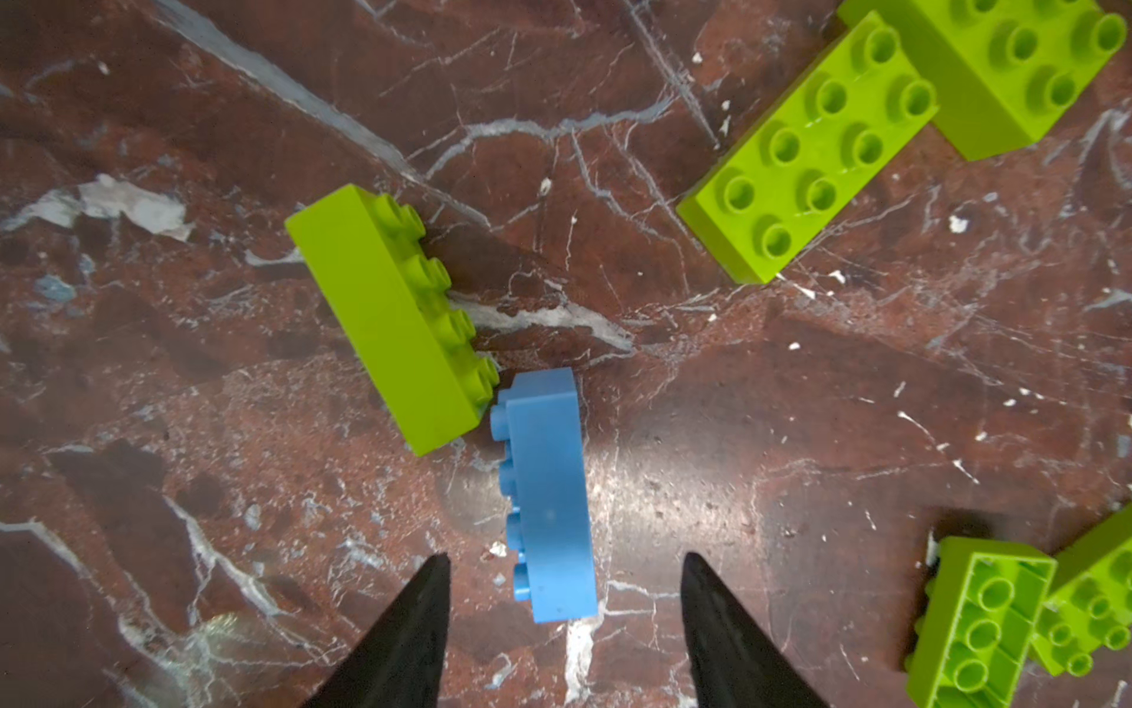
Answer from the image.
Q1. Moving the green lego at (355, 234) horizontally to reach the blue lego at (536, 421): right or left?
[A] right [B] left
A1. [A] right

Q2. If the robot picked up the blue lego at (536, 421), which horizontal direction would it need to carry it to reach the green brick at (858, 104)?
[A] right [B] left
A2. [A] right

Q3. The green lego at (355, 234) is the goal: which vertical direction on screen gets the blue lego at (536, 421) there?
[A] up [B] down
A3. [A] up

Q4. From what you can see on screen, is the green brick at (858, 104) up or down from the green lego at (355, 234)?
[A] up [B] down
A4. [A] up

